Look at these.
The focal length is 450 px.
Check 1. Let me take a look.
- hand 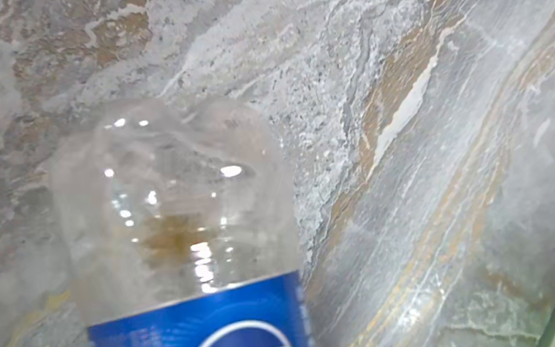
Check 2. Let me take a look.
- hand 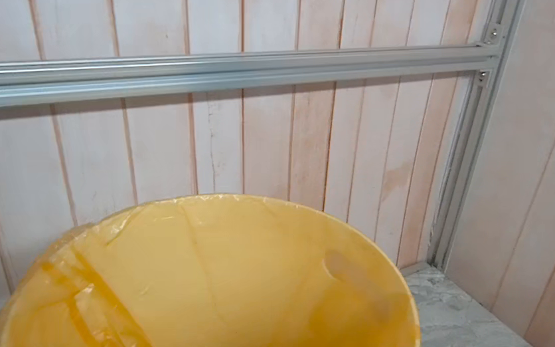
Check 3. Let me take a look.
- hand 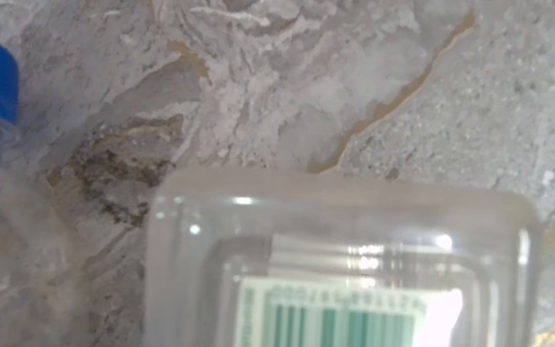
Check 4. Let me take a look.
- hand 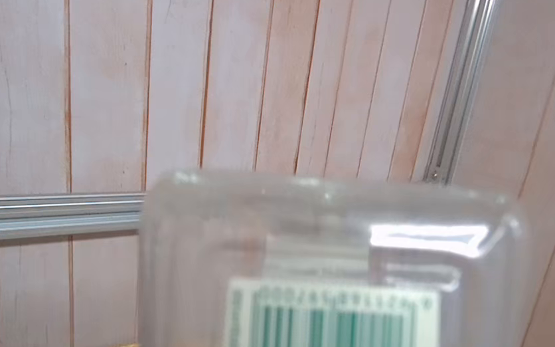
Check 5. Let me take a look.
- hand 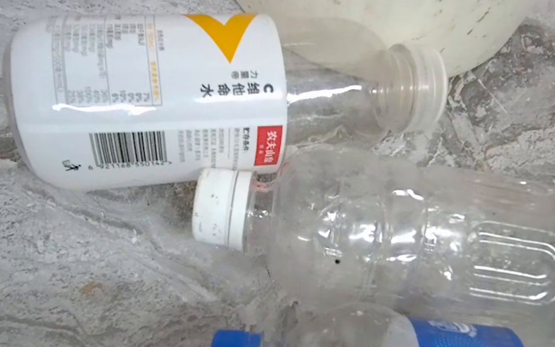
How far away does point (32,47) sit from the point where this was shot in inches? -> Approximately 6.9 in.
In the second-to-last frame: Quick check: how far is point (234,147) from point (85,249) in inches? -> It's about 7.8 in.
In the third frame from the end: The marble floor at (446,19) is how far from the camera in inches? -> The camera is 5.0 in from the marble floor at (446,19).
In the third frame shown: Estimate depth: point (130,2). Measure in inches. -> It's roughly 5.4 in from the lens.
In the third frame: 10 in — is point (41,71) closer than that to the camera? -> yes
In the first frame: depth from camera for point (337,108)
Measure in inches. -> Somewhere near 6.9 in.
